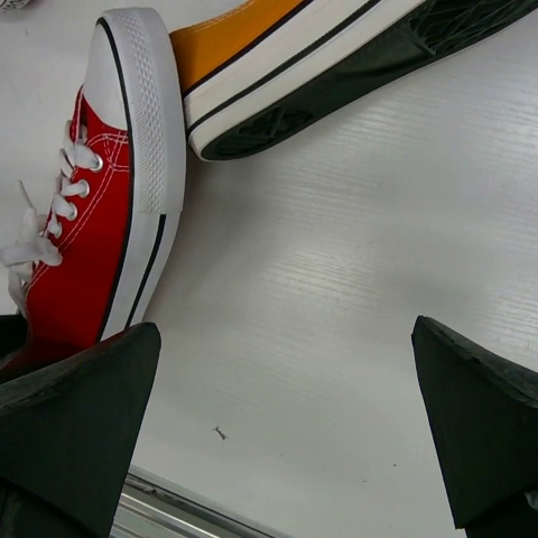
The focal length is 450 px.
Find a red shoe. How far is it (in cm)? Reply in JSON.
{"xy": [85, 263], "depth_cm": 23.9}
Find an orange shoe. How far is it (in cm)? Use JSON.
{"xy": [271, 66], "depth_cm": 18.5}
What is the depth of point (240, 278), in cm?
30.1
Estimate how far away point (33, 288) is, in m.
0.256
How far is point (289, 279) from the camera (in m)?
0.288
